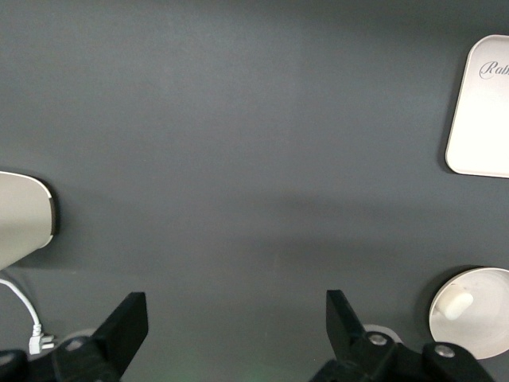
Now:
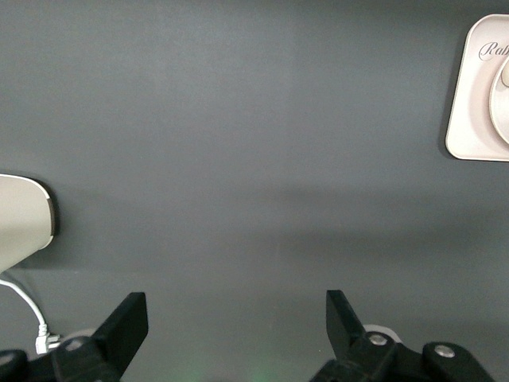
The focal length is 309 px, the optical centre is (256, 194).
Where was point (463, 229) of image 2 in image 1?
[460, 243]
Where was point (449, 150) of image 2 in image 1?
[449, 165]
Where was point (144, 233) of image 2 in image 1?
[144, 236]
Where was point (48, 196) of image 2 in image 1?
[49, 196]
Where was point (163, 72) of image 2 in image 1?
[170, 77]
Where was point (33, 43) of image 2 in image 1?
[43, 44]
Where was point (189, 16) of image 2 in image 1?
[199, 24]
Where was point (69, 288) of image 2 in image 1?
[66, 288]
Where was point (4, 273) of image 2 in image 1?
[2, 271]
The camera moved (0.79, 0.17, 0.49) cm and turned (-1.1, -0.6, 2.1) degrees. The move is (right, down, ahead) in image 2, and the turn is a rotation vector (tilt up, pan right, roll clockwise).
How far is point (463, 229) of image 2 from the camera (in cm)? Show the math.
Same point in image 1: (460, 243)
Lens distortion: small
With the camera's turn undone = (460, 243) rotated by (1.1, 0.6, -2.1) degrees = (466, 230)
Parallax in x = 466 − 463 = 3 px, too small to triangulate
Estimated depth ≈ 56.4 cm
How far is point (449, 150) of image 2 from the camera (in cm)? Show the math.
Same point in image 1: (449, 165)
Lens distortion: small
With the camera's turn undone = (449, 165) rotated by (1.1, 0.6, -2.1) degrees = (453, 152)
Parallax in x = 453 − 449 = 4 px, too small to triangulate
Estimated depth ≈ 52.1 cm
